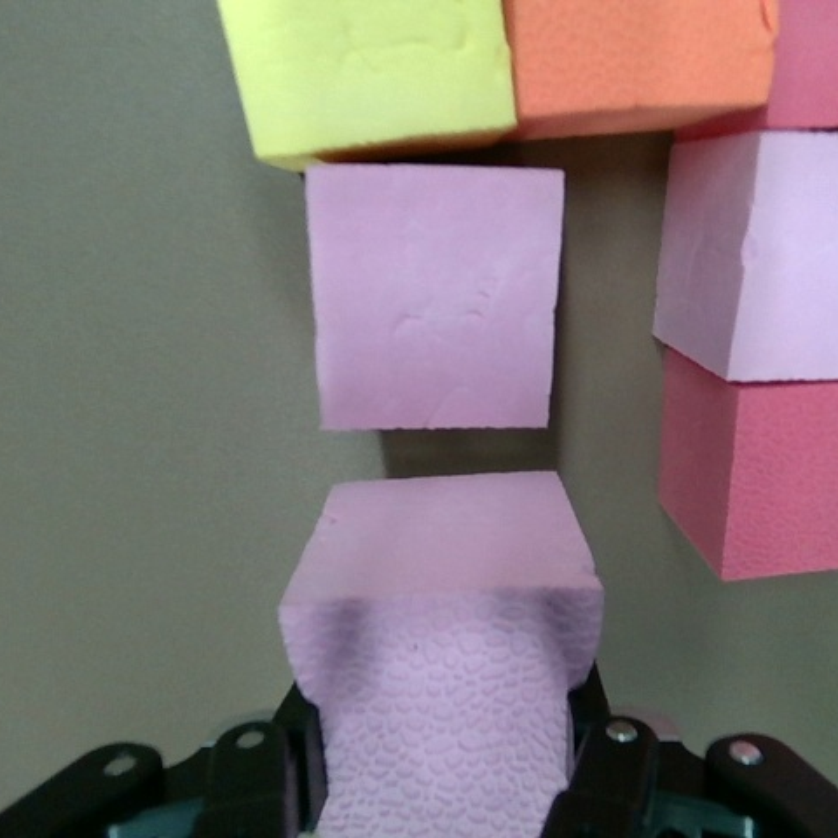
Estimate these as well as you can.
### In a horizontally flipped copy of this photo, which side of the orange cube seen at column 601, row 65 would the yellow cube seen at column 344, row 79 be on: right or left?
right

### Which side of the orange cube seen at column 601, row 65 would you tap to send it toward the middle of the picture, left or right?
right

